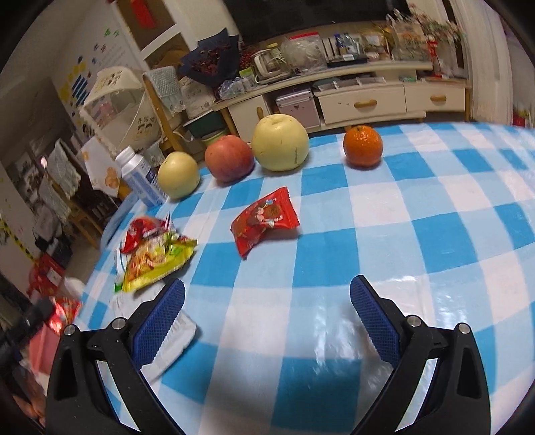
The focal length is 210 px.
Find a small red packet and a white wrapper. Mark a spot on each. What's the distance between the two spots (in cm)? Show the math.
Small red packet: pixel (264, 221), depth: about 19.0 cm
White wrapper: pixel (177, 338), depth: about 14.6 cm
Offset in the image plane: about 12.7 cm
Depth offset = 19.0 - 14.6 = 4.4 cm
Total distance = sqrt(offset in the image plane^2 + depth offset^2) = sqrt(12.7^2 + 4.4^2) = 13.4 cm
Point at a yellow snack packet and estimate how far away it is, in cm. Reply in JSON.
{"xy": [157, 264], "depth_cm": 19.3}
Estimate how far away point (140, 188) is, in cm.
33.9
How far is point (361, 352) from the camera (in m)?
0.106
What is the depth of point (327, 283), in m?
0.152
